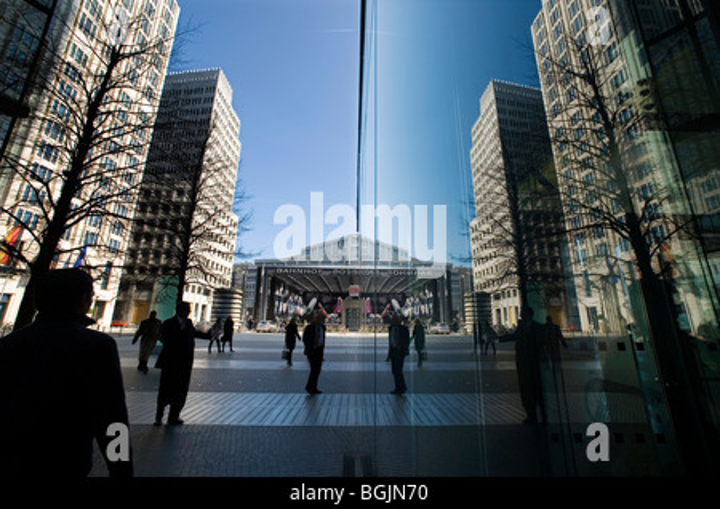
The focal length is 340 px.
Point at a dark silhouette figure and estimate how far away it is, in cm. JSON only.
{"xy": [176, 362], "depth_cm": 482.2}
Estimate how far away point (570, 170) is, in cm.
208.8
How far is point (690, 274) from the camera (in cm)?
194.3
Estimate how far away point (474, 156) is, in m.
2.395
